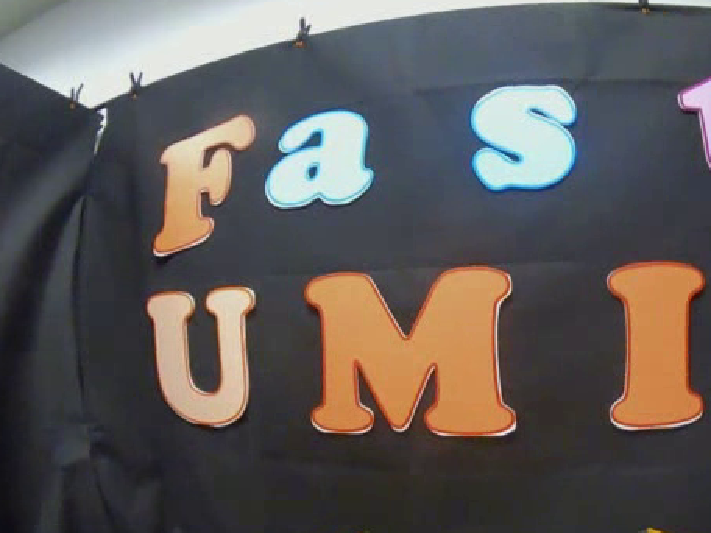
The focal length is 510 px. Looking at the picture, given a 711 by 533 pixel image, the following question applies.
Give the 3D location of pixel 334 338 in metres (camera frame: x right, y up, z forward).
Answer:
(-0.038, -0.139, 0.866)

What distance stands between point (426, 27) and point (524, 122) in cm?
32.5

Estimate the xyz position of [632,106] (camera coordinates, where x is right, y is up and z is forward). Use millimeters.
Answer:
(426, 320, 715)

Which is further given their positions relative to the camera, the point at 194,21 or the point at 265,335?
the point at 194,21

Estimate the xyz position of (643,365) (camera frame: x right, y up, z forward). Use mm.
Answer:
(420, -163, 654)

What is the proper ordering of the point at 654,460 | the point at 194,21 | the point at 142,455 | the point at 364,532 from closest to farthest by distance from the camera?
the point at 654,460, the point at 364,532, the point at 142,455, the point at 194,21

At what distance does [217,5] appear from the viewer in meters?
1.42

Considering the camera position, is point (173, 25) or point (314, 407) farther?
point (173, 25)

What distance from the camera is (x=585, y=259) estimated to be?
0.71 meters

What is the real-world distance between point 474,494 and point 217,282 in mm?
653

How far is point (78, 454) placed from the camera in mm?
1043

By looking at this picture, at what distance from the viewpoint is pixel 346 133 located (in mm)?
923

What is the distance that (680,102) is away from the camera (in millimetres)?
682

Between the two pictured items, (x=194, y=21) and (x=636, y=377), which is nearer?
(x=636, y=377)

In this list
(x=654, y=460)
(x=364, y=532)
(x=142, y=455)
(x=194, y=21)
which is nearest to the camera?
(x=654, y=460)

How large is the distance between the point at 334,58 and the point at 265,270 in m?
0.50

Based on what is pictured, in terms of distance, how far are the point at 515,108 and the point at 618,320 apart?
436 mm

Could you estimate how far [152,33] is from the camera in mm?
1518

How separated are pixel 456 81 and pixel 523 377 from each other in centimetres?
59.5

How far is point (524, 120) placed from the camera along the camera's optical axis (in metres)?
0.78

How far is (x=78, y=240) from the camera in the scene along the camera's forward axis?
3.874 feet

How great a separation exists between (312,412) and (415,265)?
34.3 centimetres

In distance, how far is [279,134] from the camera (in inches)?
38.93
